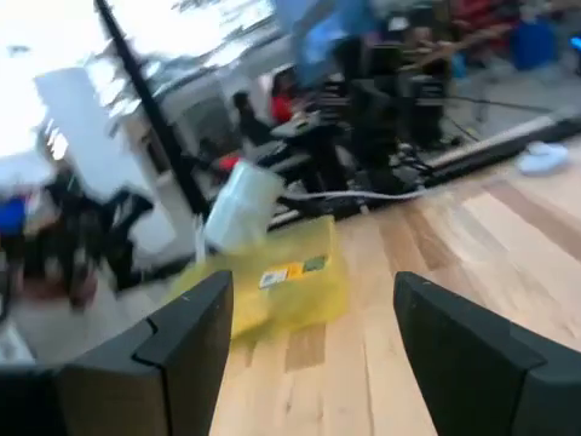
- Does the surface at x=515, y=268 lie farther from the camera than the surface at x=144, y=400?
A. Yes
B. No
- A.
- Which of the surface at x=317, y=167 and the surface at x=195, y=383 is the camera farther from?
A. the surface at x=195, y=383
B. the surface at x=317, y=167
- B.
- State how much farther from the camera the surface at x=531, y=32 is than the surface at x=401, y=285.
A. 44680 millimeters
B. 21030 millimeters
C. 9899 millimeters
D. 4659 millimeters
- D.
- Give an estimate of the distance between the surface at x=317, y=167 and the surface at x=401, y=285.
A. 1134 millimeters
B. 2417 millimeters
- A.
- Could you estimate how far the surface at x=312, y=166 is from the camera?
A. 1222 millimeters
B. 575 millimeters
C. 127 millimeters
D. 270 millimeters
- A.
